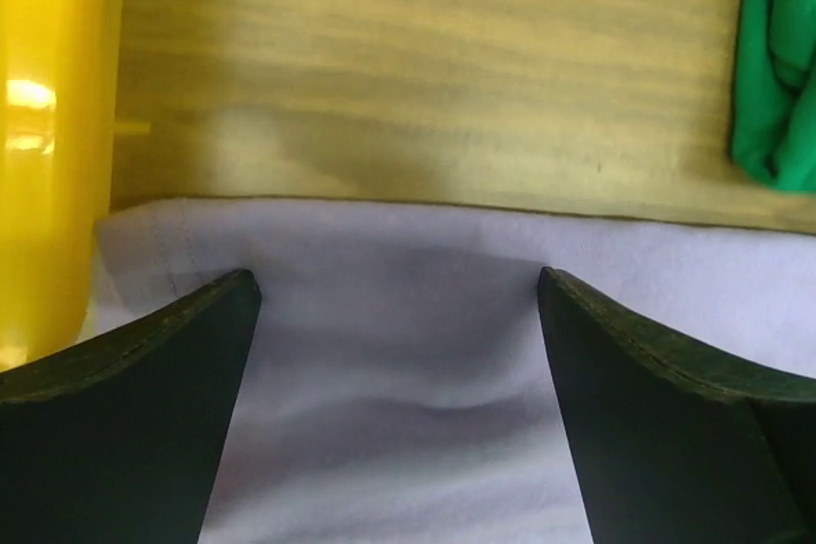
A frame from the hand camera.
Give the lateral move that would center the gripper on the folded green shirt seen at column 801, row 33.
right by 11.3cm
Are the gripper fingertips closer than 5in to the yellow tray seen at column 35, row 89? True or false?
true
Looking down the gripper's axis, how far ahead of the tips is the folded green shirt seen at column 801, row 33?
5.3cm
